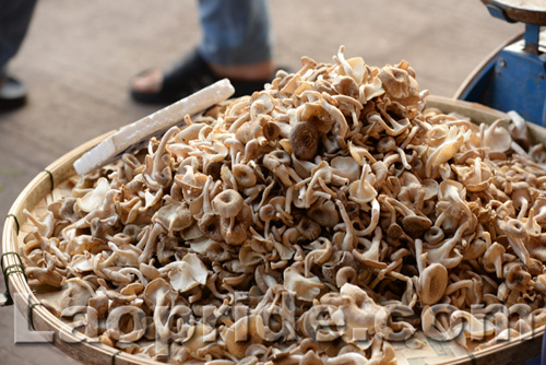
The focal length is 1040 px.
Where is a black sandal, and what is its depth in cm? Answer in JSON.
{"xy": [191, 82], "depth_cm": 184.0}
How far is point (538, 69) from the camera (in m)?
1.33
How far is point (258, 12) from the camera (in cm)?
172.1
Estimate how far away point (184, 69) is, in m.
1.82
